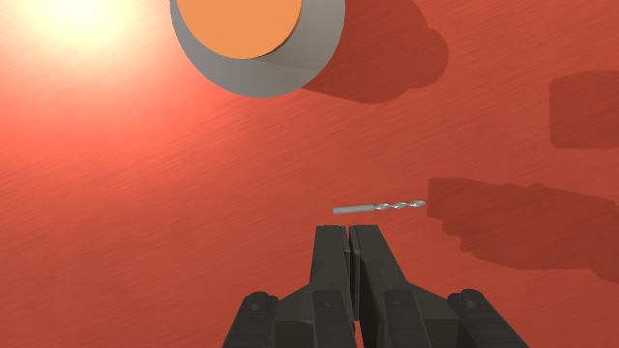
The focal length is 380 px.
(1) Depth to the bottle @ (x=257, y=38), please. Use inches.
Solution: 3.7 in
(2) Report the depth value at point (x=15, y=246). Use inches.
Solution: 9.6 in
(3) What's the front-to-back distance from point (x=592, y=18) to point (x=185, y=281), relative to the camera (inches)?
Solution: 1.9 in
